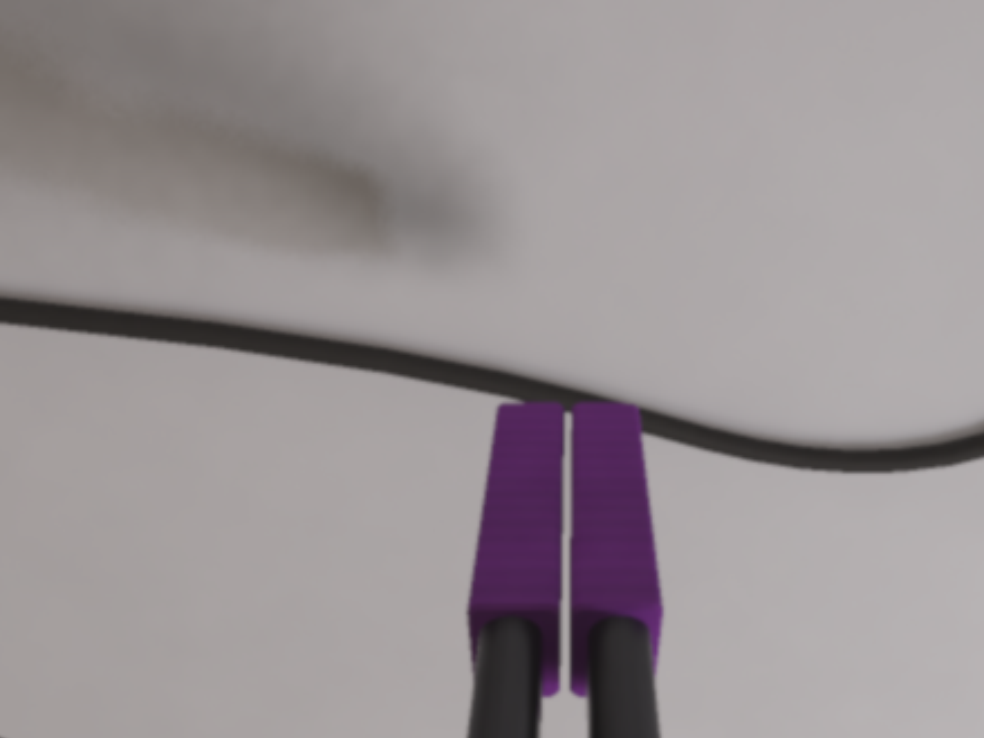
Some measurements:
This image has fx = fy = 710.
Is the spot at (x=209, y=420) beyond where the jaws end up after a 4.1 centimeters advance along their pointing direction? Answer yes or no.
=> Yes
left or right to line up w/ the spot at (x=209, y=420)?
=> left
